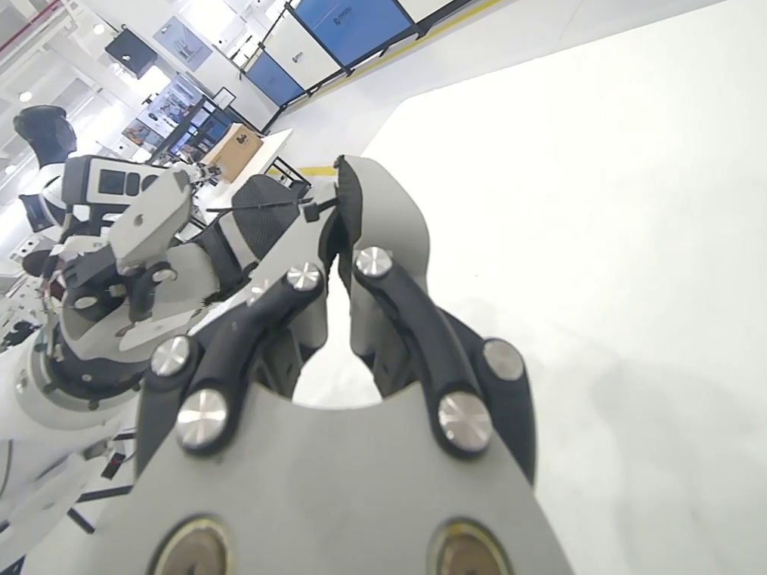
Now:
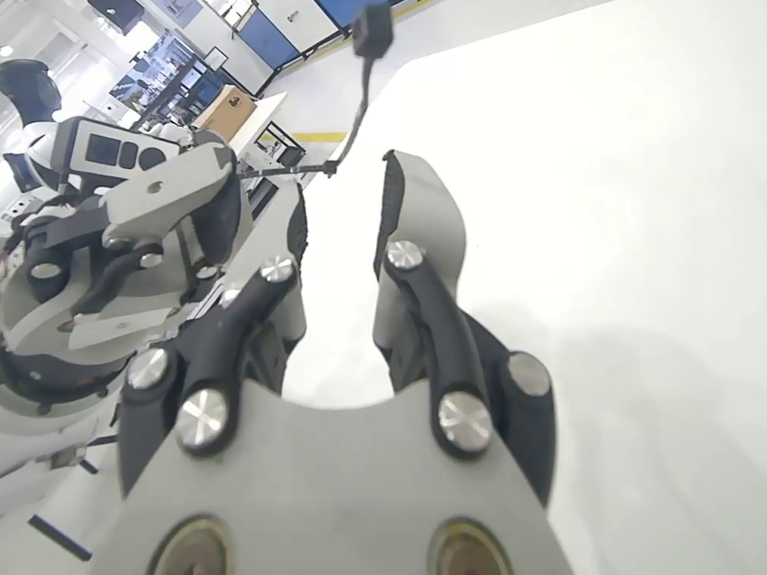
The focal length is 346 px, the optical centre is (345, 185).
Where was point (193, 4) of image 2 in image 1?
[204, 49]
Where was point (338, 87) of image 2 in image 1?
[341, 122]
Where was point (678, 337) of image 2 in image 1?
[667, 356]
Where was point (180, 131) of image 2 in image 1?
[189, 168]
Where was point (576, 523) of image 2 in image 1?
[579, 550]
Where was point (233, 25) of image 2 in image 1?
[240, 66]
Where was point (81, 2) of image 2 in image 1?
[98, 50]
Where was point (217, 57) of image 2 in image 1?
[225, 96]
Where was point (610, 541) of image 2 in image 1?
[613, 565]
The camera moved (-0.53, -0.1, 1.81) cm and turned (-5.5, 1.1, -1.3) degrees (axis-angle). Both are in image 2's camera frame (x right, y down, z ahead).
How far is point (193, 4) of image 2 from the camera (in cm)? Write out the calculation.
Match in image 1: (204, 49)
Lens distortion: small
With the camera's turn undone = (204, 49) rotated by (5.5, -1.1, 1.3) degrees = (193, 4)
Parallax in x = 193 − 193 = 0 px, too small to triangulate
Depth by eye ≈ 458.6 cm
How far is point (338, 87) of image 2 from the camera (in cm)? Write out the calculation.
Match in image 1: (341, 122)
Lens distortion: small
With the camera's turn undone = (341, 122) rotated by (5.5, -1.1, 1.3) degrees = (336, 87)
Parallax in x = 336 − 338 = -2 px, too small to triangulate
Depth by eye ≈ 303.6 cm
